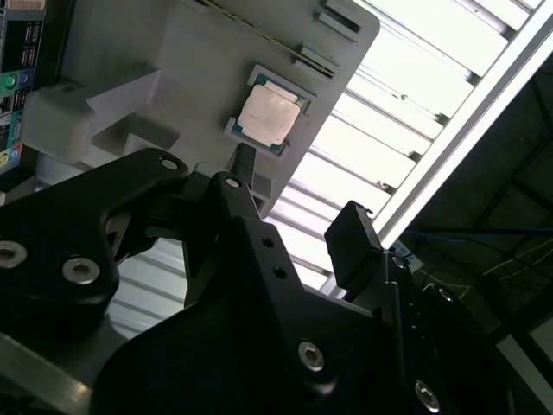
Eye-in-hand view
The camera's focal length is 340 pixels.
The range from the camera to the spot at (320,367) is 6.1 centimetres.
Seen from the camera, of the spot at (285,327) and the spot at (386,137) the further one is the spot at (386,137).
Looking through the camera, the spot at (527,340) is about 115.3 centimetres away.
